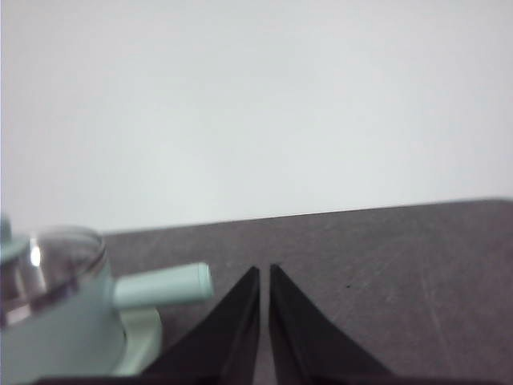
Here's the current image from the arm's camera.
- I want to touch the steamer at [56, 314]. How should I move, in my own frame?
- 0.142 metres to the left, 0.096 metres down and 0.097 metres forward, gripper frame.
